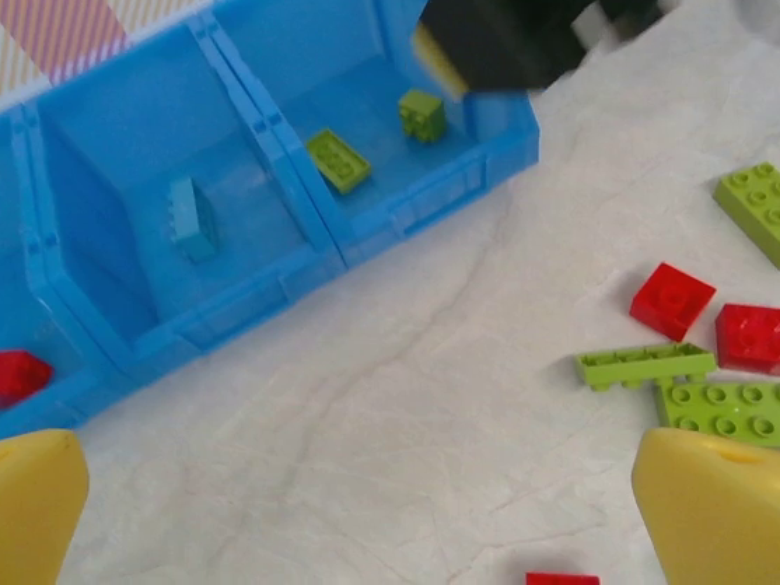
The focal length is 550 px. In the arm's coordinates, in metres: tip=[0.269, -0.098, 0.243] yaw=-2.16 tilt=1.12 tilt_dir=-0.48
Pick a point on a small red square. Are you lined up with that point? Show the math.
Small red square: pixel (756, 336)
Where the gripper would land if lowered straight down: below the image
Error right in the image ≈ 0.168 m
Error up in the image ≈ 0.110 m
Image right, in the arm's axes = (cos(yaw), sin(yaw)) = (cos(-2.16), sin(-2.16)) = (-0.556, -0.831)
Image up, in the arm's axes = (-sin(yaw), cos(yaw)) = (0.831, -0.556)
Move = error right * image right + error up * image up = 0.168 * (-0.556, -0.831) + 0.110 * (0.831, -0.556) = (-0.002, -0.201) m
New position = tip + move = (0.269, -0.098) + (-0.002, -0.201) = (0.267, -0.299) m
Length of the move = sqrt((-0.002)^2 + (-0.201)^2) = 0.201 m
Lined up (within 0.02 m)? 0.201 >= 0.02, so no
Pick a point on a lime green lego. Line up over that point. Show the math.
Lime green lego: pixel (759, 199)
Where the gripper would land if lowered straight down: below the image
Error right in the image ≈ 0.204 m
Error up in the image ≈ 0.197 m
Image right, in the arm's axes = (cos(yaw), sin(yaw)) = (cos(-2.16), sin(-2.16)) = (-0.556, -0.831)
Image up, in the arm's axes = (-sin(yaw), cos(yaw)) = (0.831, -0.556)
Move = error right * image right + error up * image up = 0.204 * (-0.556, -0.831) + 0.197 * (0.831, -0.556) = (0.050, -0.279) m
New position = tip + move = (0.269, -0.098) + (0.050, -0.279) = (0.319, -0.377) m
Length of the move = sqrt(0.050^2 + (-0.279)^2) = 0.283 m
Lined up before the move (within 0.02 m)? 0.283 >= 0.02, so no
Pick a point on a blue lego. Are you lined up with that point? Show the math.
Blue lego: pixel (192, 221)
Where the gripper would land if lowered straight down: below the image
Error right in the image ≈ -0.169 m
Error up in the image ≈ 0.243 m
Image right, in the arm's axes = (cos(yaw), sin(yaw)) = (cos(-2.16), sin(-2.16)) = (-0.556, -0.831)
Image up, in the arm's axes = (-sin(yaw), cos(yaw)) = (0.831, -0.556)
Move = error right * image right + error up * image up = -0.169 * (-0.556, -0.831) + 0.243 * (0.831, -0.556) = (0.296, 0.005) m
New position = tip + move = (0.269, -0.098) + (0.296, 0.005) = (0.565, -0.093) m
Length of the move = sqrt(0.296^2 + 0.005^2) = 0.296 m
Lined up (within 0.02 m)? 0.296 >= 0.02, so no
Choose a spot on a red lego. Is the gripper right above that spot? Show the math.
Red lego: pixel (6, 378)
Where the gripper would land if lowered straight down: below the image
Error right in the image ≈ -0.291 m
Error up in the image ≈ 0.131 m
Image right, in the arm's axes = (cos(yaw), sin(yaw)) = (cos(-2.16), sin(-2.16)) = (-0.556, -0.831)
Image up, in the arm's axes = (-sin(yaw), cos(yaw)) = (0.831, -0.556)
Move = error right * image right + error up * image up = -0.291 * (-0.556, -0.831) + 0.131 * (0.831, -0.556) = (0.271, 0.169) m
New position = tip + move = (0.269, -0.098) + (0.271, 0.169) = (0.540, 0.071) m
Length of the move = sqrt(0.271^2 + 0.169^2) = 0.319 m
Lined up (within 0.02 m)? 0.319 >= 0.02, so no
